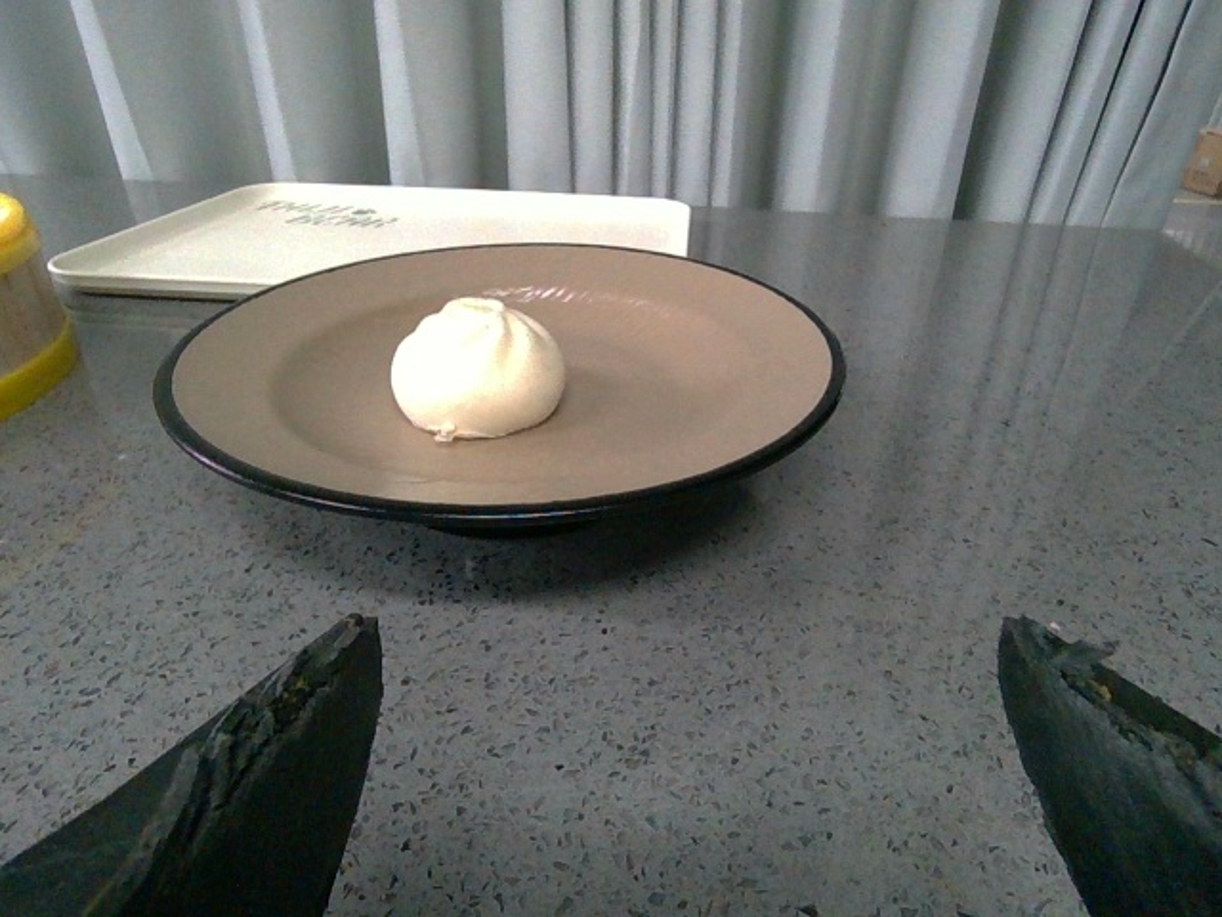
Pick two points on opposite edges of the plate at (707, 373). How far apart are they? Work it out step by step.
Actual size ~ 20.2 cm
Edges: (155, 386), (841, 386)
Apparent size = 841 - 155 = 686 px
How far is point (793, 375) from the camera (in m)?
0.244
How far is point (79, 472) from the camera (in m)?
0.271
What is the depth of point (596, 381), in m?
0.292
